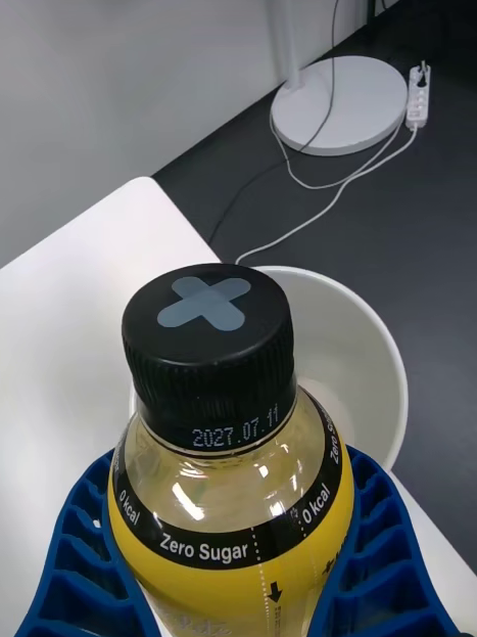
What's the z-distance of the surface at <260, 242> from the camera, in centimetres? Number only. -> 155.2
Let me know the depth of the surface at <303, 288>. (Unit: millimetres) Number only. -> 346
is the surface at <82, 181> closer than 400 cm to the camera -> yes
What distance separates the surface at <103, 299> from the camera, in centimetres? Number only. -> 66.6
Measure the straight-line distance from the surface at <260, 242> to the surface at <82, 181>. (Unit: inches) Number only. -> 31.0
